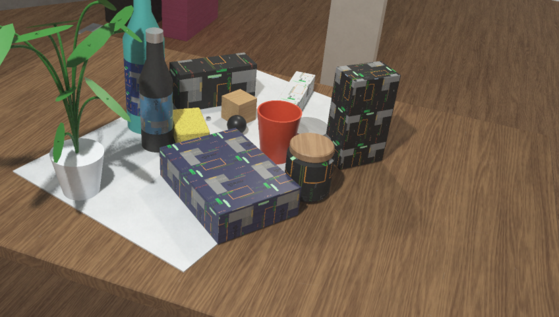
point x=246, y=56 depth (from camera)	132.9 cm
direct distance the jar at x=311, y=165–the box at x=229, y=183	14.1 cm
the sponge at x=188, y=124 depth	116.4 cm
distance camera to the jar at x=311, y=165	100.6 cm
